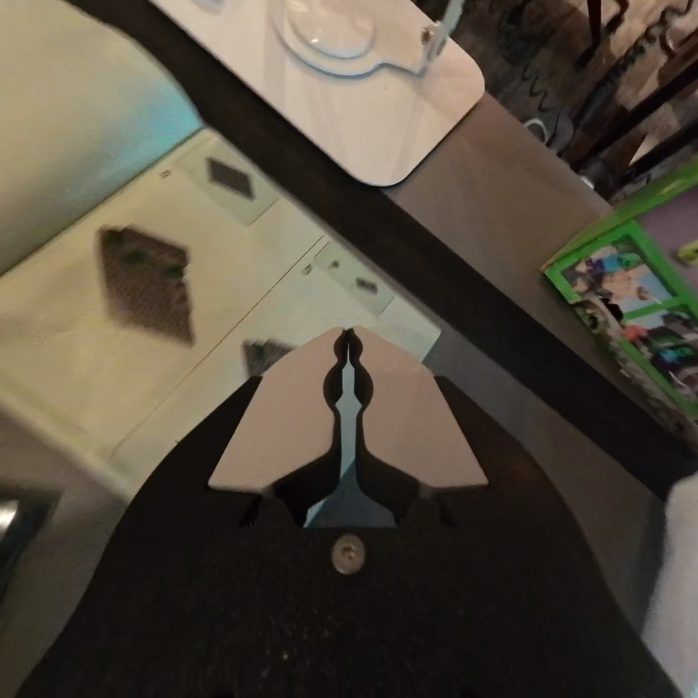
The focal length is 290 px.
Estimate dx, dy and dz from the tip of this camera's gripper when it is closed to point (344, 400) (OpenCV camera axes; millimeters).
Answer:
(-3, 39, 27)

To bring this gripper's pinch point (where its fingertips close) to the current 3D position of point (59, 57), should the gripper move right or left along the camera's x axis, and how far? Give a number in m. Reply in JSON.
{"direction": "left", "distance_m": 0.151}

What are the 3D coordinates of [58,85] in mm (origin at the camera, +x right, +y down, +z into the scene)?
(-147, -133, 148)

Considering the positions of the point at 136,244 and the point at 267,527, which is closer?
the point at 267,527

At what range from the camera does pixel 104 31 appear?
0.16 meters

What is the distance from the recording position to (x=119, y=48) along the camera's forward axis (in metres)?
0.16

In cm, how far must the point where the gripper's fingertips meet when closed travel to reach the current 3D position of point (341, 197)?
10.9

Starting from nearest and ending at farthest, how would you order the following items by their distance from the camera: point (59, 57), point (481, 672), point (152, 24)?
point (481, 672) → point (59, 57) → point (152, 24)

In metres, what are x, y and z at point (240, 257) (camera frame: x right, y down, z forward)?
(-0.064, -0.054, 0.172)

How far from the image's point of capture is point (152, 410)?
0.15 metres

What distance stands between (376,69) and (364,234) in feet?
0.45

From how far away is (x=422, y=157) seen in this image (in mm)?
216

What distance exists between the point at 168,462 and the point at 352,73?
10.64 inches

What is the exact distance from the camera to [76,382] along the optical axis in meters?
0.14

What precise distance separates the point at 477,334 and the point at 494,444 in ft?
0.47

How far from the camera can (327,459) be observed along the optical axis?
0.229ft

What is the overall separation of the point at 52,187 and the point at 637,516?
0.40 meters

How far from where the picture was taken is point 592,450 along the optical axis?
20.5 centimetres

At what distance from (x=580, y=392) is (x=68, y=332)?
0.32m

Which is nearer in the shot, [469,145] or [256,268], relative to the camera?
[256,268]

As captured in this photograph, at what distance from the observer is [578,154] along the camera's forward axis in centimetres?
130.7

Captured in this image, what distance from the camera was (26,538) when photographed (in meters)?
0.13

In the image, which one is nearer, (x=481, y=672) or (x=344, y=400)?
(x=481, y=672)

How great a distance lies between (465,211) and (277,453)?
0.733 ft

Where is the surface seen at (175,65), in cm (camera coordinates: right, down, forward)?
(-11.3, -18.4, 19.0)

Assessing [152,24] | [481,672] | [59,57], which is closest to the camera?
[481,672]

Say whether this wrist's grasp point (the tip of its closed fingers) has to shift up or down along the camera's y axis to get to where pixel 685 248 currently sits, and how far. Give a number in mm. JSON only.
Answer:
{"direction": "up", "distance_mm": 46}
